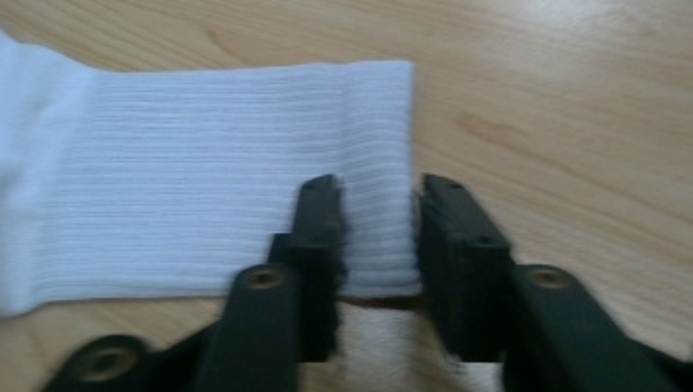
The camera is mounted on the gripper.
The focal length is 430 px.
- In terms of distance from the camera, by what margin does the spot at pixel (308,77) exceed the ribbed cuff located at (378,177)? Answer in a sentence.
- The gap is 3.9 cm.
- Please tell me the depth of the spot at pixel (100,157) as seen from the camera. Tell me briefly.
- About 12.8 cm from the camera.
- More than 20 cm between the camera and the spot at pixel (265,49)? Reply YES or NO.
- NO
